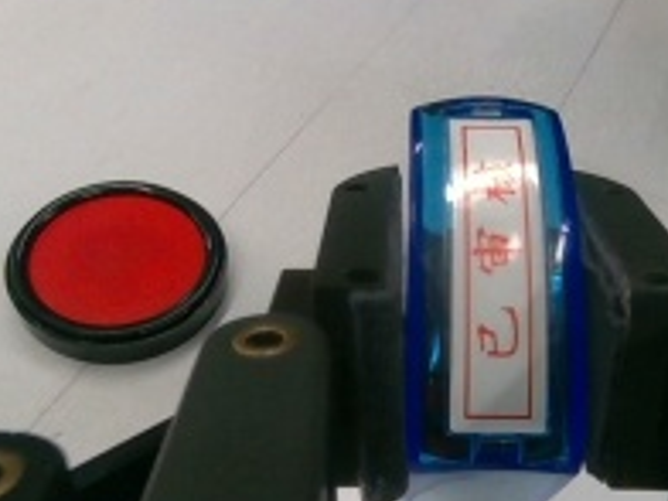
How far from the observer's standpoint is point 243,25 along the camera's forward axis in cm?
36.2

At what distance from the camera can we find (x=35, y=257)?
253 millimetres

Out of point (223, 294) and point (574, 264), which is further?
point (223, 294)

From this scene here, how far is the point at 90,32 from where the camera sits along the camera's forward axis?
0.349 meters

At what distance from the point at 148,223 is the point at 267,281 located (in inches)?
1.77

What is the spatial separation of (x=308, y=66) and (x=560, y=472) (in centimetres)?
28.1

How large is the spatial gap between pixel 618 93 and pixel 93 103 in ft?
0.786

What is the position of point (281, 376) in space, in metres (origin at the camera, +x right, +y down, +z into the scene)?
(-0.005, 0.013, 0.075)

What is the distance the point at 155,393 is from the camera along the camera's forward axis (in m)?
0.237

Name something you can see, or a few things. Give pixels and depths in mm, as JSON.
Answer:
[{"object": "stamp", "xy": [492, 311], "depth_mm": 95}]

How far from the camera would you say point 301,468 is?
62 mm

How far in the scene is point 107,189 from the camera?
0.273 metres

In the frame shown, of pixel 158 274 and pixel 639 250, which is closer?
pixel 639 250

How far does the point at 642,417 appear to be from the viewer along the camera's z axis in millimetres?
86

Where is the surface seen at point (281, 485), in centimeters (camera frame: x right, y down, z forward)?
(-0.4, 1.9, 6.0)

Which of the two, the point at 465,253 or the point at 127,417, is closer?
the point at 465,253

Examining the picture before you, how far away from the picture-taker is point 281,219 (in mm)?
287
